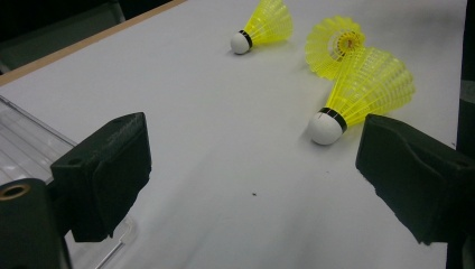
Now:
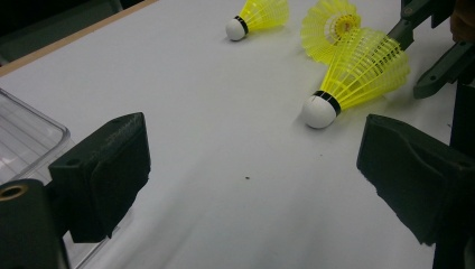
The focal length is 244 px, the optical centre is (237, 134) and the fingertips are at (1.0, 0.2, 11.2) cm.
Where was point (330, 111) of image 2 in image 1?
[336, 128]
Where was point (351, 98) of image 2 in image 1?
[357, 115]
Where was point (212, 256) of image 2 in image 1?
out of view
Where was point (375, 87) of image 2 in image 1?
[381, 106]
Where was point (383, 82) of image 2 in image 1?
[389, 100]
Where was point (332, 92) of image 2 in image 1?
[338, 109]
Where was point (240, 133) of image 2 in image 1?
[245, 148]
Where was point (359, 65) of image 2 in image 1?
[365, 83]
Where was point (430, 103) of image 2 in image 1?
[435, 122]
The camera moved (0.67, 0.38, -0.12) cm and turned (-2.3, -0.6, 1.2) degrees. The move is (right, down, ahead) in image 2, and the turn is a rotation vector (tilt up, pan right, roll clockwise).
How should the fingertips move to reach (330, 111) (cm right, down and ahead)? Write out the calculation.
In image 1: (336, 128)
Lens distortion: small
Corrected for the turn = (336, 128) rotated by (2.3, 0.6, -1.2) degrees = (339, 116)
Parallax in x = 339 - 330 = 9 px, too small to triangulate
Estimated depth ≈ 18.9 cm
Right of the camera = (x - centre x) * depth / focal length = (330 - 237) * 18.9 / 244 = 7.2 cm
Down from the camera = (y - centre y) * depth / focal length = (111 - 134) * 18.9 / 244 = -1.8 cm
Offset = (right, down, depth) - fingertips = (7.2, -1.8, 18.9) - (1.0, 0.2, 11.2) = (6.2, -2.0, 7.7) cm
Would closing now pinch that exact spot? no
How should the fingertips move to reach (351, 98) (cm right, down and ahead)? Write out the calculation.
In image 1: (357, 115)
Lens distortion: small
Corrected for the turn = (357, 115) rotated by (2.3, 0.6, -1.2) degrees = (360, 102)
Parallax in x = 360 - 351 = 9 px, too small to triangulate
Estimated depth ≈ 19.2 cm
Right of the camera = (x - centre x) * depth / focal length = (351 - 237) * 19.2 / 244 = 9.0 cm
Down from the camera = (y - centre y) * depth / focal length = (98 - 134) * 19.2 / 244 = -2.8 cm
Offset = (right, down, depth) - fingertips = (9.0, -2.8, 19.2) - (1.0, 0.2, 11.2) = (8.0, -3.0, 8.0) cm
Would closing now pinch that exact spot? no
